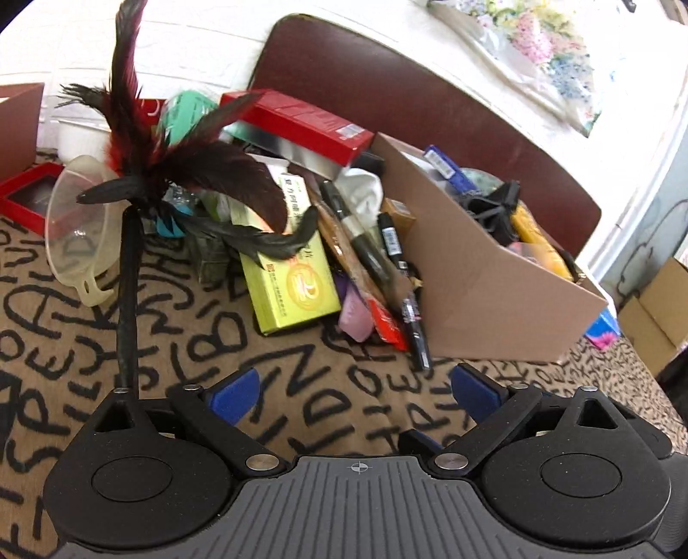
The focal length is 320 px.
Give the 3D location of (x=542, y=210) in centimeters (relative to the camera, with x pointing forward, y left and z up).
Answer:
(59.9, -40.3, 17.9)

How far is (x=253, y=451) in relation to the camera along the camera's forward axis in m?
0.064

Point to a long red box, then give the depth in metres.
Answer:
(301, 121), 0.242 metres

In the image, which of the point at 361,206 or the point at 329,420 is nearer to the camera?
the point at 329,420

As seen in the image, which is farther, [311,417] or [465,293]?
[465,293]

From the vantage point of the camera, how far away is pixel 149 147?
176 mm

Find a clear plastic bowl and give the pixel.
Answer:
(78,232)

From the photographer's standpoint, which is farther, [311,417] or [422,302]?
[422,302]

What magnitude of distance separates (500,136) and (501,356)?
1.254 ft

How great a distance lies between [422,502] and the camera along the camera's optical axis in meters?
0.049

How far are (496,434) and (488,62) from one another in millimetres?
552

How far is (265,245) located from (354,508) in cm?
18.8

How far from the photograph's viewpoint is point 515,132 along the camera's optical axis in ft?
1.537

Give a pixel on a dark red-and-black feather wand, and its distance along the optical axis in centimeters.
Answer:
(173,172), 20.0 centimeters

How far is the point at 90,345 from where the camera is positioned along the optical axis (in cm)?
14.3

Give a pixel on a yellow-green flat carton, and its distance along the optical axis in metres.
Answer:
[288,280], 0.222 metres

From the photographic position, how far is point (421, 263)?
0.284 m

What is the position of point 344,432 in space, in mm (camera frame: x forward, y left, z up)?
(184, 7, -86)

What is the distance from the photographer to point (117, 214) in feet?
0.512

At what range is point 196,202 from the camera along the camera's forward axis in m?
0.233

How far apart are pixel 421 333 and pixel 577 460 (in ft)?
0.674

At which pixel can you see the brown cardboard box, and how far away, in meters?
(486, 274), 0.222 meters
